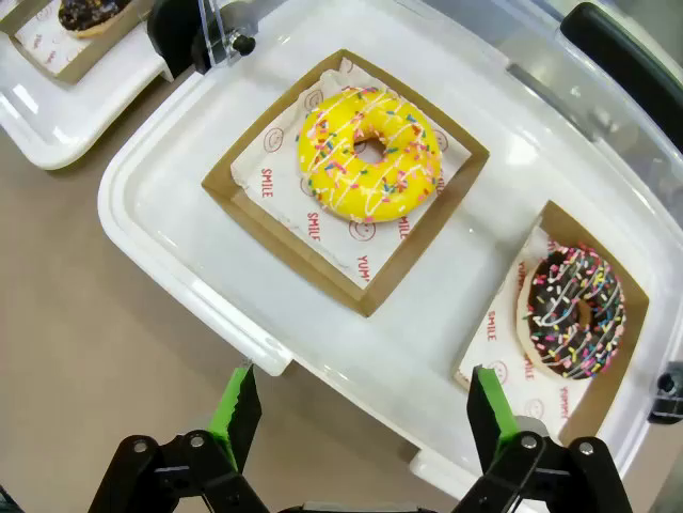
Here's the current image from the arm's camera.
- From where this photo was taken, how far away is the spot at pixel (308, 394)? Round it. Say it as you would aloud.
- twenty-four centimetres
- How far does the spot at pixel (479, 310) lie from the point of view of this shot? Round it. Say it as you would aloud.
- twenty-six centimetres
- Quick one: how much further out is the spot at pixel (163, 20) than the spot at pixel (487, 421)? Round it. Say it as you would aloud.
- ten centimetres
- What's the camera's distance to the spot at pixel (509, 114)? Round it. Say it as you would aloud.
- twenty-eight centimetres
